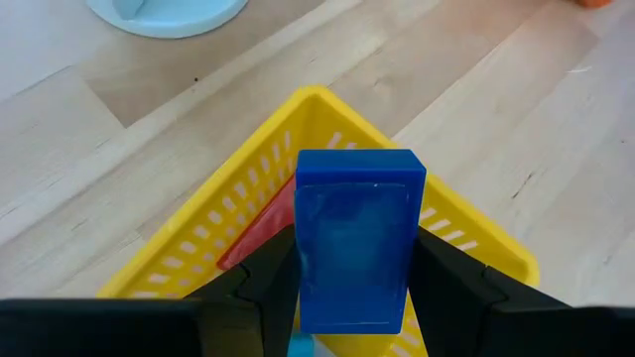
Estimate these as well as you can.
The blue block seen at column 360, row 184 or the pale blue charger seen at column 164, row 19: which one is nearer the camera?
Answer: blue block
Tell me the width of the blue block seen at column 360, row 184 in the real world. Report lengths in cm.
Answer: 3.3
